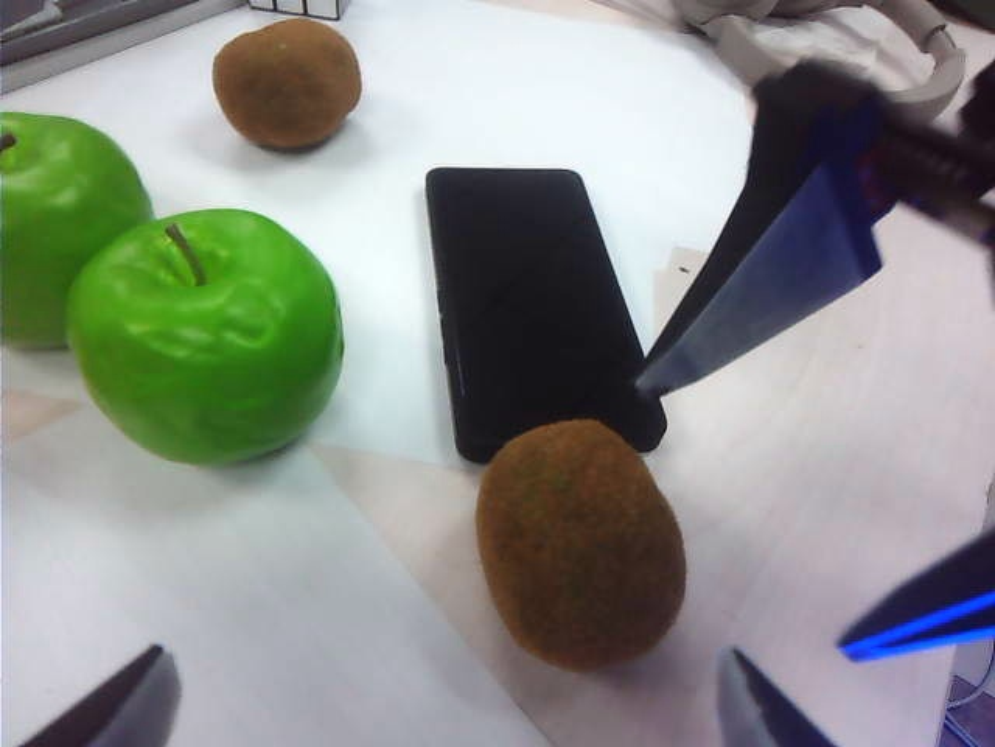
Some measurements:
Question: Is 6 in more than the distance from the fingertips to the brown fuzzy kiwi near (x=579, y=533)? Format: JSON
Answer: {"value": true}

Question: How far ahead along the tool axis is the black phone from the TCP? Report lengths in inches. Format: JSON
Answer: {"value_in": 7.4}

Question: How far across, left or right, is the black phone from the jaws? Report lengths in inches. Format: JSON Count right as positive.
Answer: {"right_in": 0.8}

